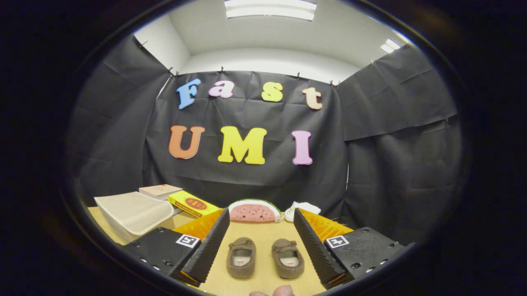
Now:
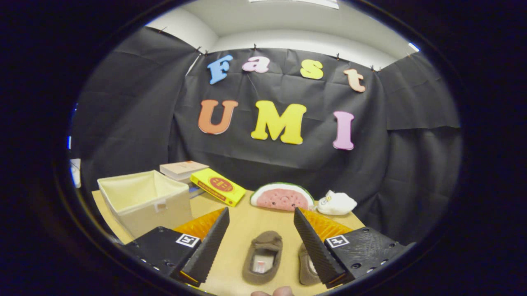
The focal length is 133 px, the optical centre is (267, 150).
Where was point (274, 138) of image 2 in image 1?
[239, 160]
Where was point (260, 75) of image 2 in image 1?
[225, 101]
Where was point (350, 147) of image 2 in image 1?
[309, 162]
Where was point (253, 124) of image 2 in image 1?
[219, 149]
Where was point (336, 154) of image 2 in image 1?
[296, 170]
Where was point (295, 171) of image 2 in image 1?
[260, 188]
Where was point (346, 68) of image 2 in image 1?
[305, 87]
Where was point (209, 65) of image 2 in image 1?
[178, 89]
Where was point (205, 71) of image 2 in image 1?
[174, 94]
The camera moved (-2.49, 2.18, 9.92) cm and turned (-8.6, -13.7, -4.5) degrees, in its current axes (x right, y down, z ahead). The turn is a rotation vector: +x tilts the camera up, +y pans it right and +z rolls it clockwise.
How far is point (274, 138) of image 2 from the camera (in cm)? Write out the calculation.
In image 1: (239, 160)
Lens distortion: small
Corrected for the turn = (239, 160) rotated by (8.6, 13.7, 4.5) degrees = (271, 139)
Disparity in x = 271 − 274 = -3 px, too small to triangulate
Estimated depth ≈ 89.0 cm
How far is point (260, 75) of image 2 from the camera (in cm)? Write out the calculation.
In image 1: (225, 101)
Lens distortion: too large to triangulate
Estimated depth ≈ 88.9 cm
